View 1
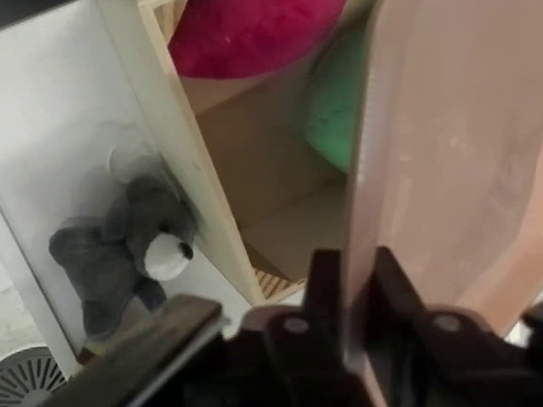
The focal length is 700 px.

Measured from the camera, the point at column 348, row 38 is 12 in away.
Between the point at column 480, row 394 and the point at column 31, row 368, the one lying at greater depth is the point at column 31, row 368.
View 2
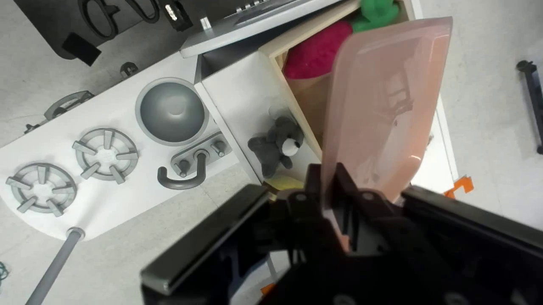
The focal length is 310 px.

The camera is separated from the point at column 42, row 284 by 25 in.
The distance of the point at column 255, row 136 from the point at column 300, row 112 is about 3 in.
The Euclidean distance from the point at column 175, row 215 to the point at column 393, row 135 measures 50 in.
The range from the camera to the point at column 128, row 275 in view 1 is 11 in.
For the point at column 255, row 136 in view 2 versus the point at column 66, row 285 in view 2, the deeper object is the point at column 66, row 285 in view 2.
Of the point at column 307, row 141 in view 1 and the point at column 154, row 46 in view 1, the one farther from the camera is the point at column 307, row 141 in view 1.
